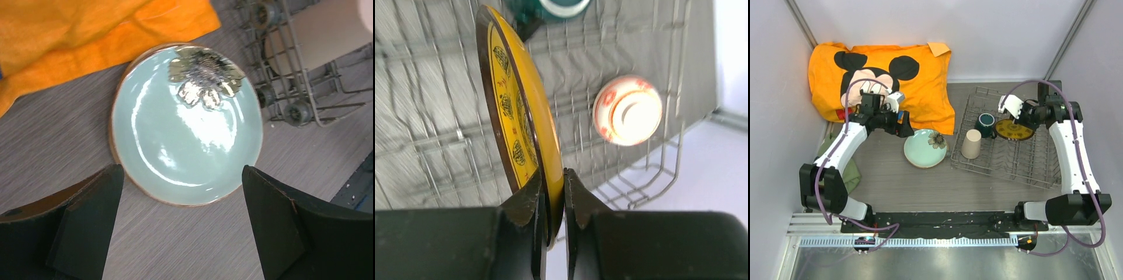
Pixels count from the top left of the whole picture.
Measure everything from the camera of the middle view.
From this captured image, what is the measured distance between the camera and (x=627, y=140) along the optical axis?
40.6 centimetres

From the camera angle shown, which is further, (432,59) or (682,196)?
(682,196)

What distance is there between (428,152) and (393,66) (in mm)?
114

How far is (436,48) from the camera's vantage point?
0.976 feet

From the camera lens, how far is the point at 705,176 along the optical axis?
1.574ft

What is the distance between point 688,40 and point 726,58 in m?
0.134

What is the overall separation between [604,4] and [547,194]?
34.5 cm

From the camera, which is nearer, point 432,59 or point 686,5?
point 432,59

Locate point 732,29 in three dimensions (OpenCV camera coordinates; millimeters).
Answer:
(336, -218, 487)

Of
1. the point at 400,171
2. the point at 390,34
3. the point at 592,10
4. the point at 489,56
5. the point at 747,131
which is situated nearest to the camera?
the point at 489,56

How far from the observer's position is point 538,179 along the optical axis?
0.119 metres

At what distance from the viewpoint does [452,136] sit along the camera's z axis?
0.342 m

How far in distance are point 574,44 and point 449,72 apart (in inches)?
7.04

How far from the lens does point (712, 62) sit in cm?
50.6

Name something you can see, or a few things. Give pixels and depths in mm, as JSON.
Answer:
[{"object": "yellow plate", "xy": [516, 112], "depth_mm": 200}, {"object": "small red-orange bowl", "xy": [627, 110], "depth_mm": 367}]

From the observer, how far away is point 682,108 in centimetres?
51.8

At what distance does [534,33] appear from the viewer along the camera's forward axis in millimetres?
265

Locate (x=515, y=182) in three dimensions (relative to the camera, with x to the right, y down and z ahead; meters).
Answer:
(-0.040, 0.037, 0.218)
